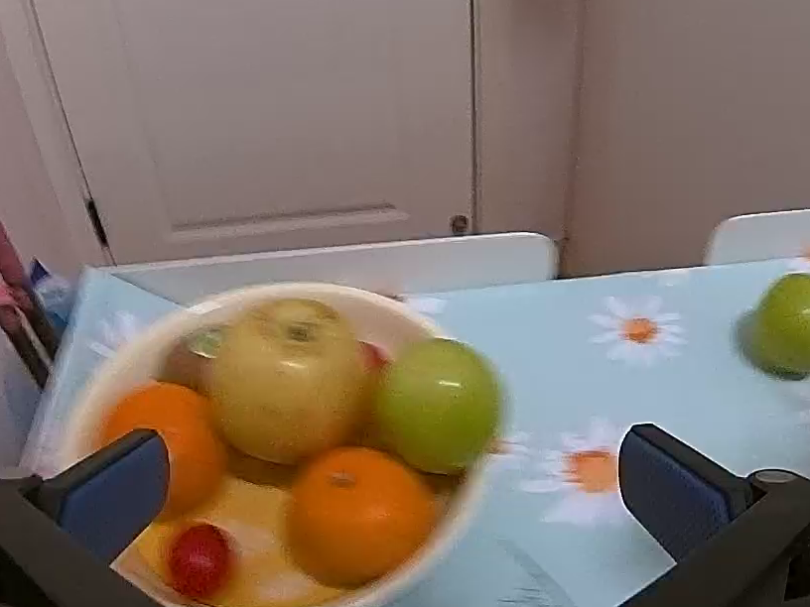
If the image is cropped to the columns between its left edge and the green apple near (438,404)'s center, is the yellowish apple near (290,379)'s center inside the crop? yes
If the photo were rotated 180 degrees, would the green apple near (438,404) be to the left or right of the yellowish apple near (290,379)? left
